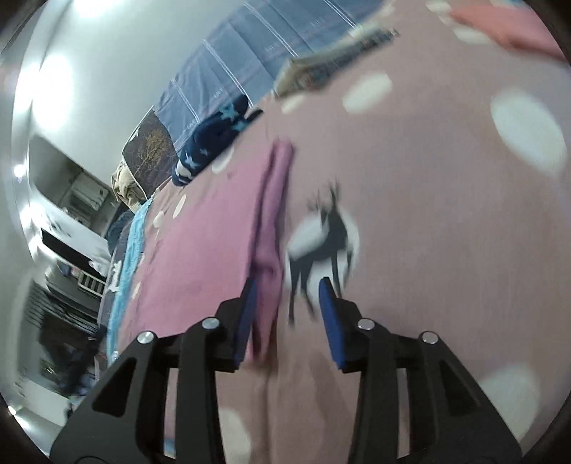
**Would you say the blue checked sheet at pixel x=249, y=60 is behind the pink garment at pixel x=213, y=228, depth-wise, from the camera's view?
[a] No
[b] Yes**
b

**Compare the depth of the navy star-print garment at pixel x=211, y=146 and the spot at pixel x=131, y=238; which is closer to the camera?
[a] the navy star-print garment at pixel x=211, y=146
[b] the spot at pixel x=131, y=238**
a

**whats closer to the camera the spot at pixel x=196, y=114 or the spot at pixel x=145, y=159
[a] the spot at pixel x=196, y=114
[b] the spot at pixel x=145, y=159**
a

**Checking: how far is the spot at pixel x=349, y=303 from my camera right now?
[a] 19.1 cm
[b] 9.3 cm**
b

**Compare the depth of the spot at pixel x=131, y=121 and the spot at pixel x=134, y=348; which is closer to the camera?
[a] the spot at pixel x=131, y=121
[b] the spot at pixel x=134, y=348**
b

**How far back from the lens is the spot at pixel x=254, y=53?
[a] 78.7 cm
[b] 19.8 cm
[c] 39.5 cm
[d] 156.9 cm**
a

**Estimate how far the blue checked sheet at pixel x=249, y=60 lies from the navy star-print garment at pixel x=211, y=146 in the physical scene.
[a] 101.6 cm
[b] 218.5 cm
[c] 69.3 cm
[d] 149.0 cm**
c

